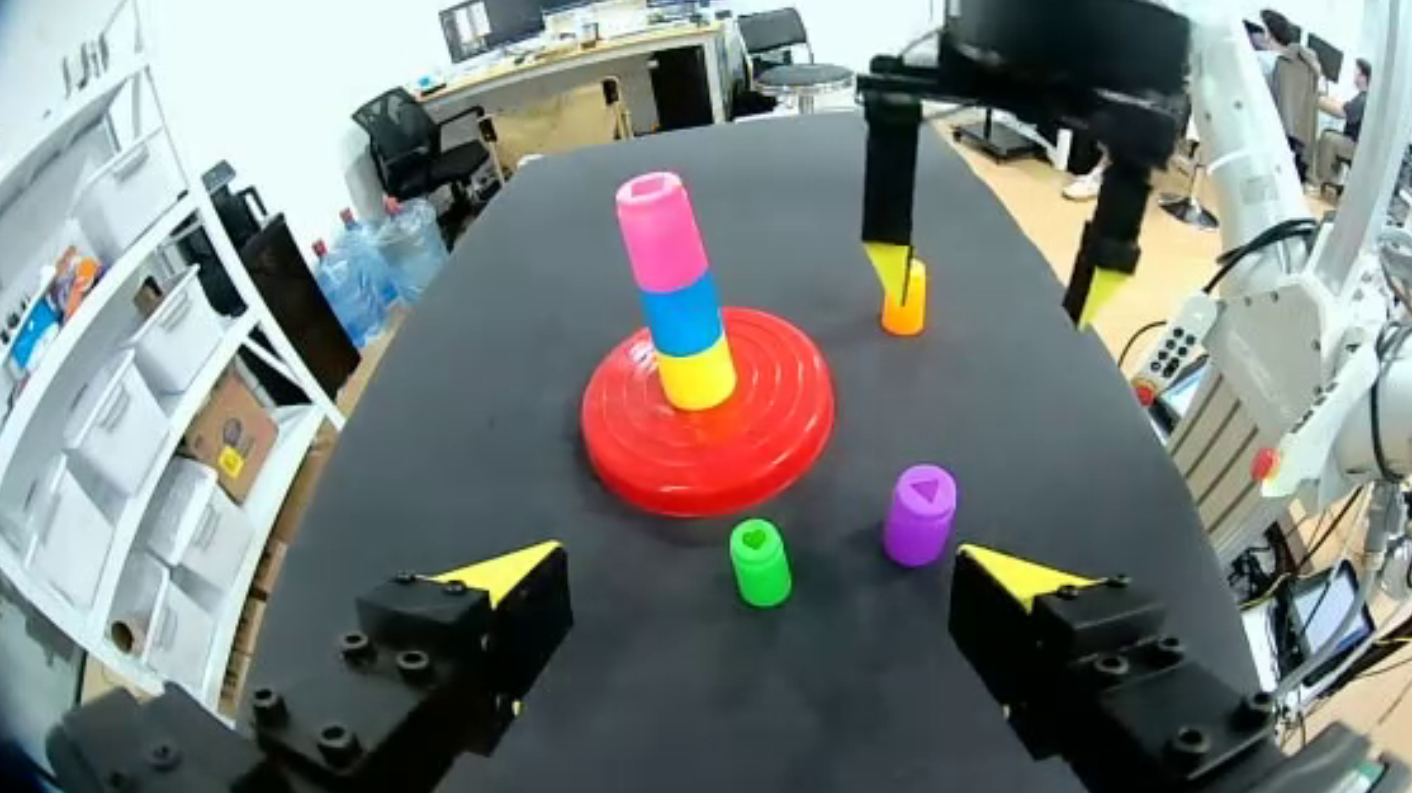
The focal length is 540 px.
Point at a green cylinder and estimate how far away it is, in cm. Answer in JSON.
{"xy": [759, 543], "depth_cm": 24.4}
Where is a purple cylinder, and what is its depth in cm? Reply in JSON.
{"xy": [921, 513], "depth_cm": 23.6}
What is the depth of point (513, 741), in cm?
20.5
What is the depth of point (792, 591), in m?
0.265
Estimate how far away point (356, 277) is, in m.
1.625
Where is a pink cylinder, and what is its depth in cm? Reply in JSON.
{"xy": [650, 206], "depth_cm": 25.1}
